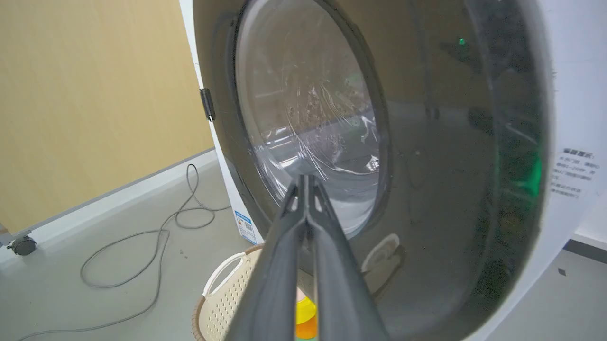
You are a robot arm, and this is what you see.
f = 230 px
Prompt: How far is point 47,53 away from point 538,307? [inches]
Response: 59.0

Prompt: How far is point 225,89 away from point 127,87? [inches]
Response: 27.3

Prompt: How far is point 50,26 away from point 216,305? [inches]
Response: 36.1

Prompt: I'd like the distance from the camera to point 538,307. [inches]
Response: 20.6

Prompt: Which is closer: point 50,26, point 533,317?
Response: point 533,317

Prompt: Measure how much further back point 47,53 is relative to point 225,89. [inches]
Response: 9.6

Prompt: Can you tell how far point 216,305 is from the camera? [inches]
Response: 18.7

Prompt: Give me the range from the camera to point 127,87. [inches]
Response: 32.9

